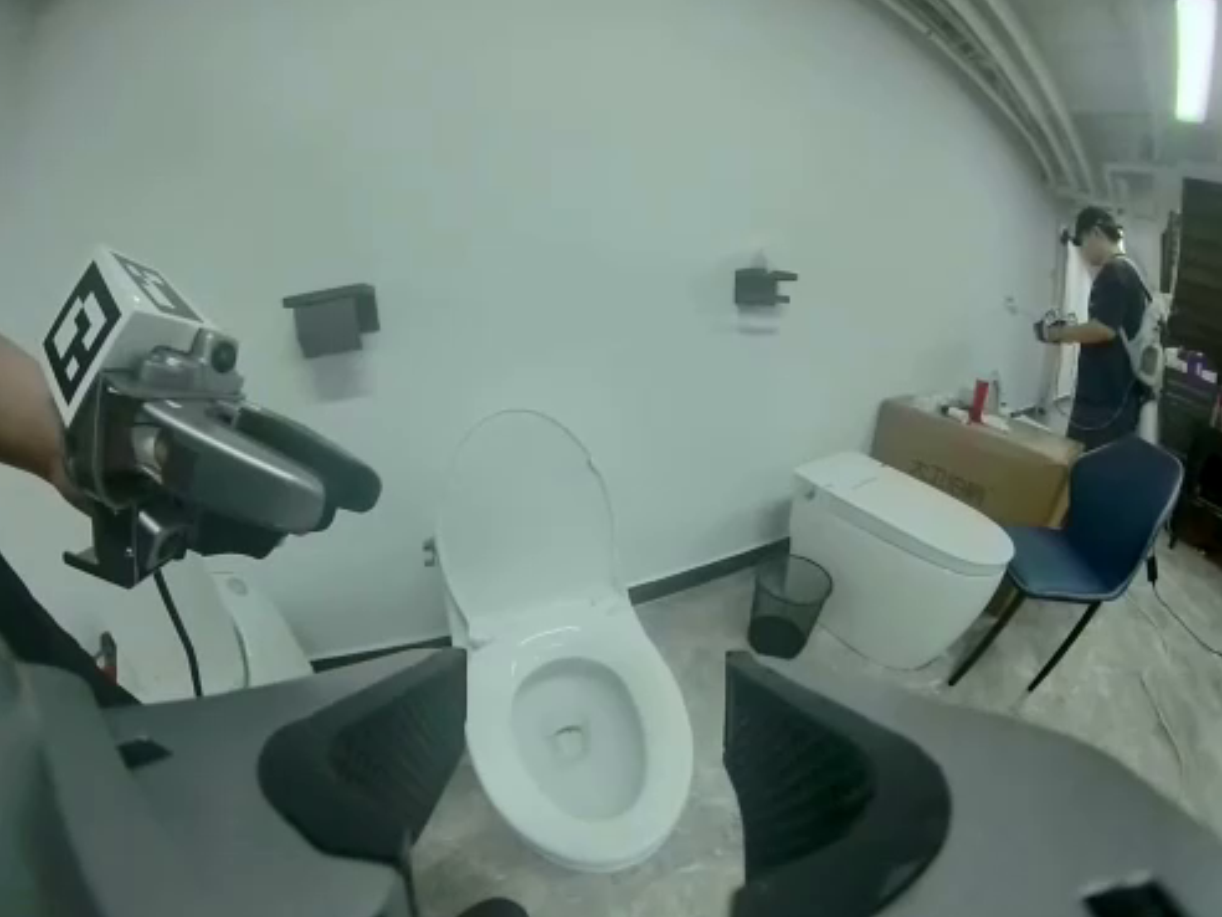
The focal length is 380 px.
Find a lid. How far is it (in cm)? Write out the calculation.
Location: (527, 513)
Opposite edges: (502, 414), (538, 602)
Apparent size = sqrt((538 - 502)^2 + (602 - 414)^2) = 191 px
True size: about 38.4 cm
Distance from the camera = focal length * true size / apparent size = 380 * 38.4 / 191 = 76.4 cm
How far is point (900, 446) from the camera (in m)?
1.35
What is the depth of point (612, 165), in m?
0.79
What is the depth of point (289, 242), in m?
0.62
